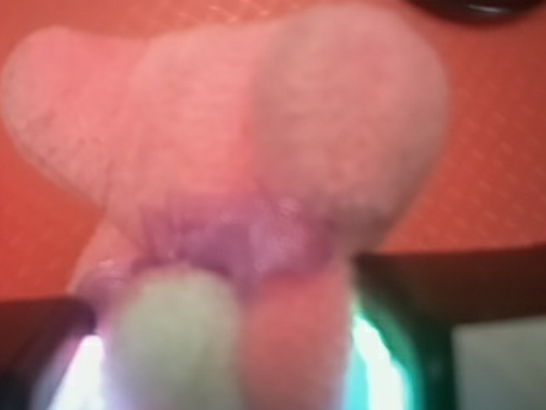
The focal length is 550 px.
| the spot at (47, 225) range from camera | 19.1 centimetres |
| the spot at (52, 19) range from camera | 18.7 centimetres |
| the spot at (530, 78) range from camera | 21.0 centimetres |
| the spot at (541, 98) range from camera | 21.1 centimetres |
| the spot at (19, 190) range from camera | 18.9 centimetres |
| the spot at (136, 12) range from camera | 19.0 centimetres |
